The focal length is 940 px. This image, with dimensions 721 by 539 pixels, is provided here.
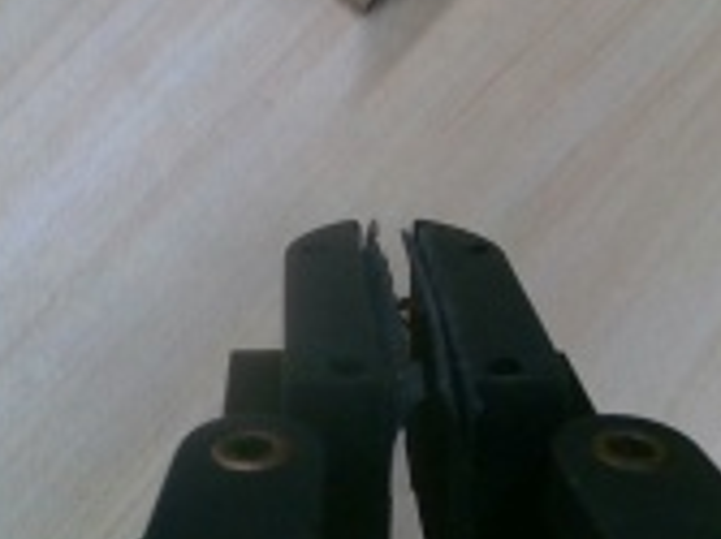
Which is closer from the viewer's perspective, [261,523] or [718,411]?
[261,523]

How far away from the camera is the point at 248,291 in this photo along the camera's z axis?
5.69 inches

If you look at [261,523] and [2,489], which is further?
[2,489]

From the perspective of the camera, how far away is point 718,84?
17.9 cm

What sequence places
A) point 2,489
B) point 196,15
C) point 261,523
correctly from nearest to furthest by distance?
point 261,523 < point 2,489 < point 196,15

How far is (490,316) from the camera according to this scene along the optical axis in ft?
0.286

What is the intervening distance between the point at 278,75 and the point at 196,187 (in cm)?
2.4

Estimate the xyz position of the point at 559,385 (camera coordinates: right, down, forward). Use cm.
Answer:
(1.6, 1.0, 7.9)

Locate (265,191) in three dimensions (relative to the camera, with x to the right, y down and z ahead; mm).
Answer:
(-15, -12, 149)

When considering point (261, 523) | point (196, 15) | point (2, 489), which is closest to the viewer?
point (261, 523)

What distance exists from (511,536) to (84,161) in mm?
91

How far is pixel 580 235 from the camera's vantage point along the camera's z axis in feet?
0.537

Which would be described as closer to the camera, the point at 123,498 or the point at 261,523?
the point at 261,523

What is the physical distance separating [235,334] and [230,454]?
7.2 cm

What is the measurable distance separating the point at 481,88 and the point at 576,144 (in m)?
0.020

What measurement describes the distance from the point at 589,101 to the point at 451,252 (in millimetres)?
85

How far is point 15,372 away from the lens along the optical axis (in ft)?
0.433

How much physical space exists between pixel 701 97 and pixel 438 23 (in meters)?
0.052

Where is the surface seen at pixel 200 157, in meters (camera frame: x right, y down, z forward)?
(-0.025, -0.018, 0.147)

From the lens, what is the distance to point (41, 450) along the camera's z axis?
131mm

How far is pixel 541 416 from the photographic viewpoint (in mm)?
79

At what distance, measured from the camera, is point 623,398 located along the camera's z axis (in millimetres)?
159

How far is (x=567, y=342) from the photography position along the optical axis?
15.8 cm
